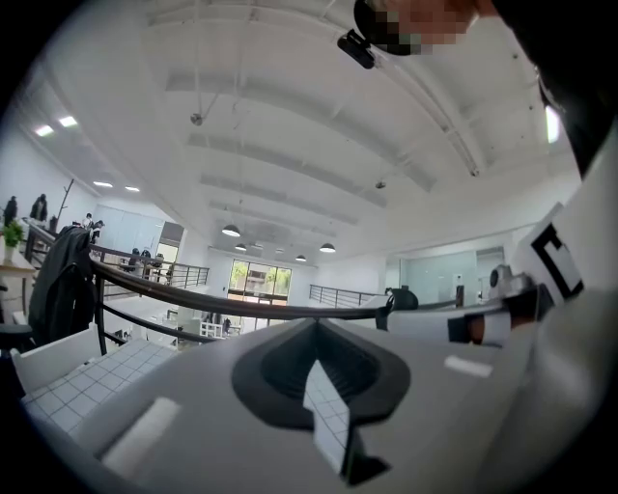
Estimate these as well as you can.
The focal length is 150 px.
> What's the distance from my viewpoint to point <368, 315> (cm)? No need to be exact. Don't use digits.
Ninety-four centimetres
> does point <240, 125> sit further than 400 centimetres away from the lens
True or false?
False
> Is point <232, 138> nearer the camera than point <305, 217>, or is it the reverse?
Point <232, 138>
> How far apart, point to point, are point <240, 125> and point <368, 315> (cm)? No need to be exact. Don't use digits.
Three hundred thirty-nine centimetres
> Camera distance of point <206, 134> (cm)? No need to be exact. Don't use digits.
Two hundred twelve centimetres
